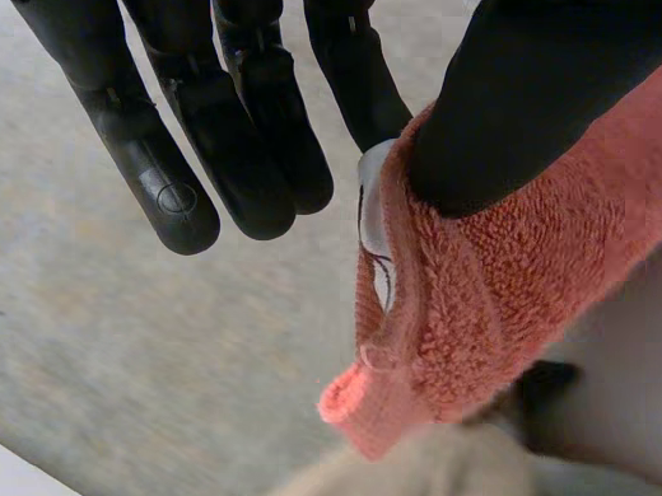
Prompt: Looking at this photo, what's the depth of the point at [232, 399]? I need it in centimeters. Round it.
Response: 61 centimetres

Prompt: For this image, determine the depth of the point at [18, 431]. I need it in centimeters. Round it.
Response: 58 centimetres

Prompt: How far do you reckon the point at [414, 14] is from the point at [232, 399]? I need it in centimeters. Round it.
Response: 55 centimetres

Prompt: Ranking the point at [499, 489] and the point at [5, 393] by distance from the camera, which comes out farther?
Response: the point at [5, 393]

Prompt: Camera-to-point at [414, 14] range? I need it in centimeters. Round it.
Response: 65 centimetres

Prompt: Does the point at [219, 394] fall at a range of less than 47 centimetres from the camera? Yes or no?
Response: no

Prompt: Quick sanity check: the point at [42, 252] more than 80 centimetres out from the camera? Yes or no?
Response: no

